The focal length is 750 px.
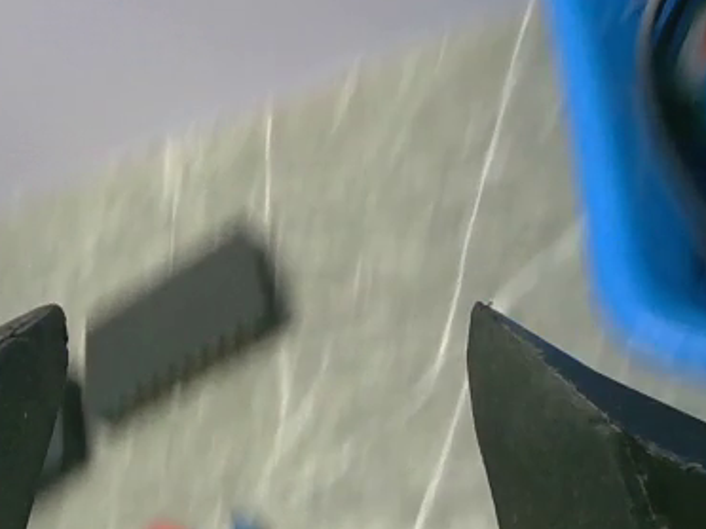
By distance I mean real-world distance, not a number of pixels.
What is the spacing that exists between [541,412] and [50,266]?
27.21 inches

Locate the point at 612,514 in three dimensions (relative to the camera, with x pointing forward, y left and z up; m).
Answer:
(0.084, -0.028, -0.027)

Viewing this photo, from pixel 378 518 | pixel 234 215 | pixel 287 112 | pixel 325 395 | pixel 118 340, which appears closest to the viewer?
pixel 378 518

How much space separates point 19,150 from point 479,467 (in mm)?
601

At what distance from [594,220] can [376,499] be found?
205 millimetres

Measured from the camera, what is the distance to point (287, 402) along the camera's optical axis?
1.563 feet

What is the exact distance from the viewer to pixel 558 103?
0.504 m

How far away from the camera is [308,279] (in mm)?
529

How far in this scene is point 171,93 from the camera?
68.4 centimetres

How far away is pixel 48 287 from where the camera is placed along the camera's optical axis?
695 mm

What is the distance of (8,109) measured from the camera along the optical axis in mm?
714

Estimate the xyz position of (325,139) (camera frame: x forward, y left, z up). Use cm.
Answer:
(60.7, 2.3, 10.2)

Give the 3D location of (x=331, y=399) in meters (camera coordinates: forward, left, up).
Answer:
(0.462, 0.014, -0.082)

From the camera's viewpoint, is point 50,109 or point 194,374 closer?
point 194,374

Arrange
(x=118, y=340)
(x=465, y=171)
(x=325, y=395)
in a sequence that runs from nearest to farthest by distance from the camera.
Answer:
(x=325, y=395) < (x=465, y=171) < (x=118, y=340)

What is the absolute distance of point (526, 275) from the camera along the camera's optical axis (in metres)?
0.443

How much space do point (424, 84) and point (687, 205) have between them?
28.5 centimetres

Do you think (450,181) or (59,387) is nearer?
(59,387)

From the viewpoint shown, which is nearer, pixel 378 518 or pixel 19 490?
pixel 19 490

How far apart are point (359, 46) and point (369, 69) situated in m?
0.021

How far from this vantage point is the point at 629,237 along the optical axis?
278 millimetres

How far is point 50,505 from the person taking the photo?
0.530 meters

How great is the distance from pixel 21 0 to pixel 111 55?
0.285ft
